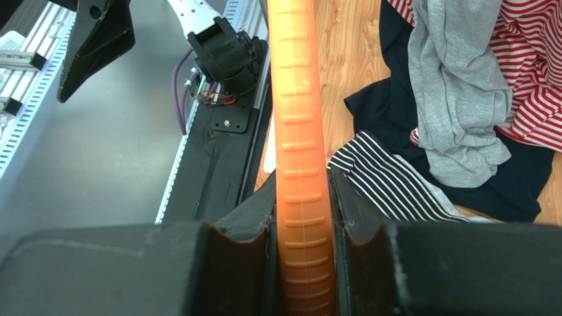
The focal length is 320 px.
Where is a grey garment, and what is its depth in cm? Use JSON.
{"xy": [462, 92], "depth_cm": 44.9}
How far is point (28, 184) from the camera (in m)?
0.58
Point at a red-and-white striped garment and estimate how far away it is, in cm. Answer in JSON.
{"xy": [547, 35], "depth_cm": 34.6}
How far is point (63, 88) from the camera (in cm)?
24.4
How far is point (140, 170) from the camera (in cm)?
56.3
